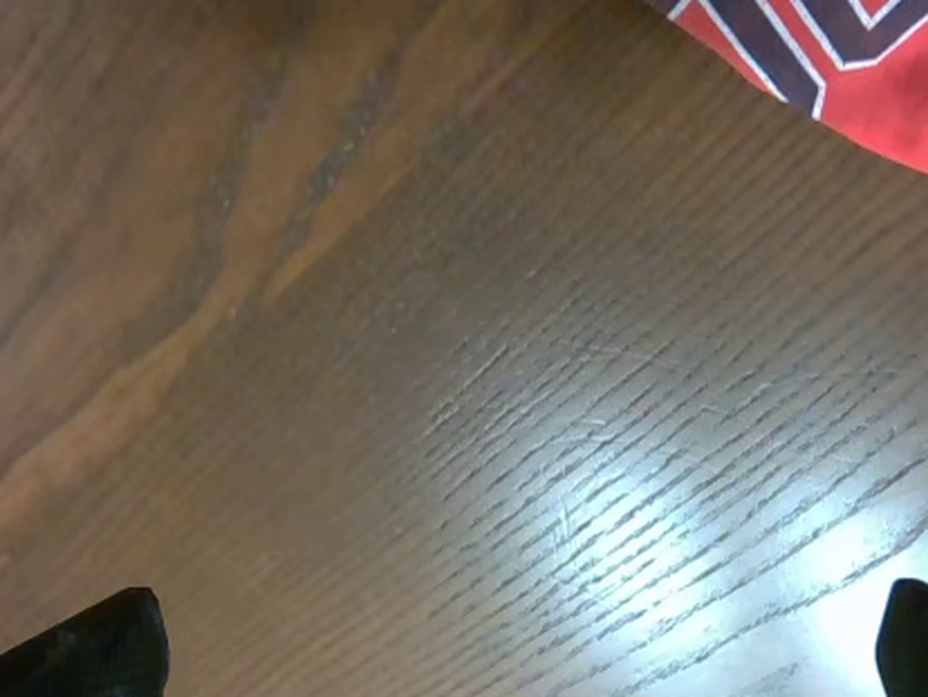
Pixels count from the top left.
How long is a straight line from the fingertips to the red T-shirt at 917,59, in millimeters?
The separation between the fingertips and the red T-shirt at 917,59 measures 147 mm.

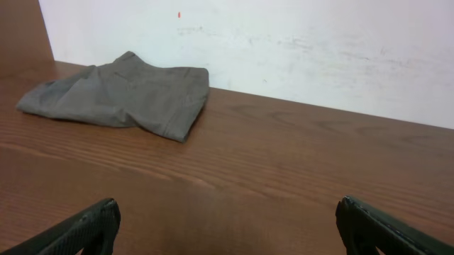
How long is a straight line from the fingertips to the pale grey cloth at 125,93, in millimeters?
The separation between the fingertips and the pale grey cloth at 125,93 measures 438 mm.

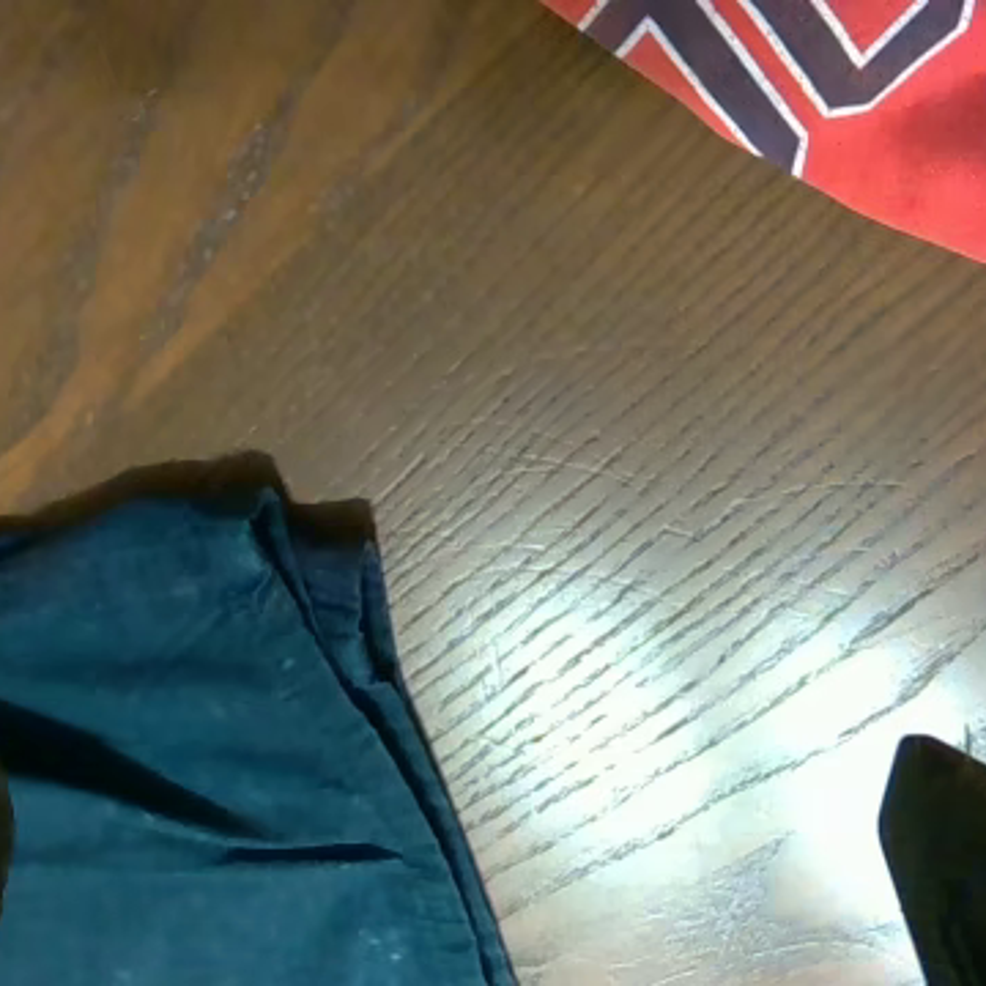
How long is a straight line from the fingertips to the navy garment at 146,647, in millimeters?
The separation between the fingertips and the navy garment at 146,647 measures 147 mm.

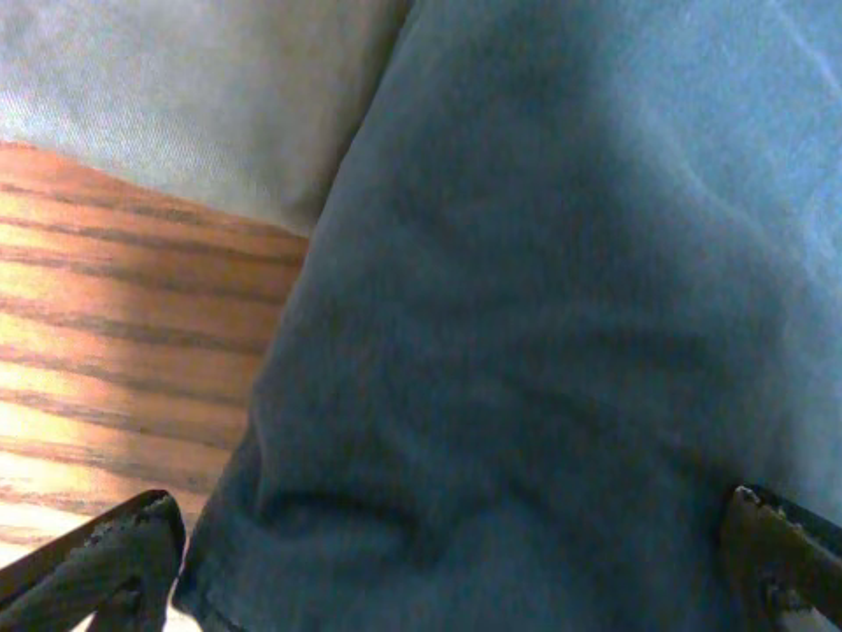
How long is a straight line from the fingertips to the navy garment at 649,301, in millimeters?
The separation between the fingertips and the navy garment at 649,301 measures 53 mm.

